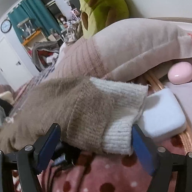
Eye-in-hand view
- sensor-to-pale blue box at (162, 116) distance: 105 mm
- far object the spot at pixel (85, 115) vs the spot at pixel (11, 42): The spot at pixel (11, 42)
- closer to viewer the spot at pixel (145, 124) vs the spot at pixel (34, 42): The spot at pixel (145, 124)
